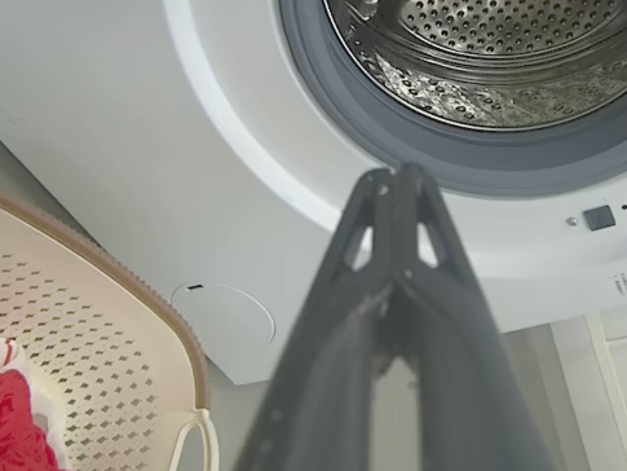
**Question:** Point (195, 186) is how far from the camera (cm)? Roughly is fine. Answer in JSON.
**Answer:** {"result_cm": 58}

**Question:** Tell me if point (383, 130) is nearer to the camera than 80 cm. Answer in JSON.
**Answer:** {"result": true}

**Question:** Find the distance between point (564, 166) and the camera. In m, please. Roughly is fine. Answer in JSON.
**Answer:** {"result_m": 0.50}

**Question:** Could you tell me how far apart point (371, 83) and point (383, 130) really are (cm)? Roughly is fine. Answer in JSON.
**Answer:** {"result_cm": 4}

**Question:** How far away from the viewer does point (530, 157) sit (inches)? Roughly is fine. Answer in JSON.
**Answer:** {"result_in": 20}

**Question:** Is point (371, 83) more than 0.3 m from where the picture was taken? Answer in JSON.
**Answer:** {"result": true}

